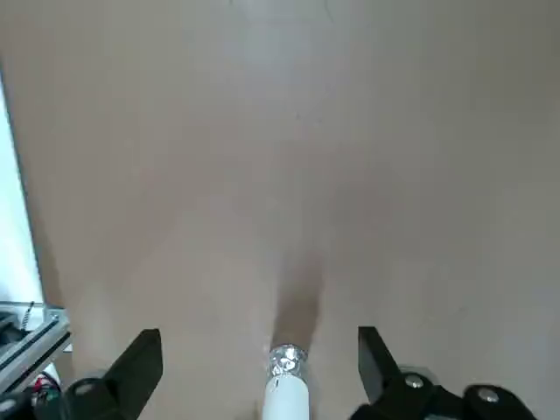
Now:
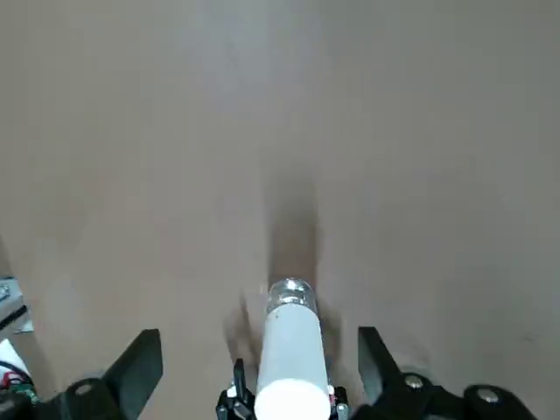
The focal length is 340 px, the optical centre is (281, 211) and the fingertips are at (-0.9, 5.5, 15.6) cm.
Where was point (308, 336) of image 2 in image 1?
[299, 411]
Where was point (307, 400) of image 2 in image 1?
out of view
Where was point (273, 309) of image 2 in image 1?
[273, 376]
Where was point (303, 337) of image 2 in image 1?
[295, 412]
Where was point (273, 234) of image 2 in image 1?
[279, 297]
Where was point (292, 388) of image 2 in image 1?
out of view
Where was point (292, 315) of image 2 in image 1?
[288, 387]
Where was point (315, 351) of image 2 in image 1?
out of view
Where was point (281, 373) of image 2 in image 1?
out of view
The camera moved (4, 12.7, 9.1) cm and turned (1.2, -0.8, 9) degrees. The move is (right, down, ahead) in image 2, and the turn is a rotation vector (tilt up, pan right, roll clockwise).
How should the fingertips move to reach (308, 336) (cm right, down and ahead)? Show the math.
Match in image 1: (299, 411)
Lens distortion: small
Corrected for the turn = (299, 411) rotated by (-1.2, 0.8, -9) degrees = (336, 415)
Shift in y = 415 - 336 = 79 px
Pixels from centre = 415 - 211 = 204 px
Depth = (focal length * move down - pixels from centre * move ahead) / shift = (340 * 12.7 - 204 * 9.1) / 79 = (4318 - 1856.4) / 79 = 2461.6 / 79 = 31.2 cm
Right of the camera = (x - centre x) * depth / focal length = (308 - 281) * 31.2 / 340 = 2.5 cm
Down from the camera = (y - centre y) * depth / focal length = (336 - 211) * 31.2 / 340 = 11.5 cm
From the fingertips = (right, down, depth) - fingertips = (2.5, 11.5, 31.2) - (-0.9, 5.5, 15.6) = (3.4, 6.0, 15.6) cm
If I closed now, would that point be between the fingertips? no
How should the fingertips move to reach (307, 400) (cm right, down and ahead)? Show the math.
Match in image 1: out of view, so can't triangulate
Depth by eye ≈ 24.2 cm
Right of the camera ≈ 1.9 cm
Down from the camera ≈ 13.6 cm
From the fingertips = (right, down, depth) - fingertips = (1.9, 13.6, 24.2) - (-0.9, 5.5, 15.6) = (2.8, 8.1, 8.6) cm
If I closed now, would that point be between the fingertips? no
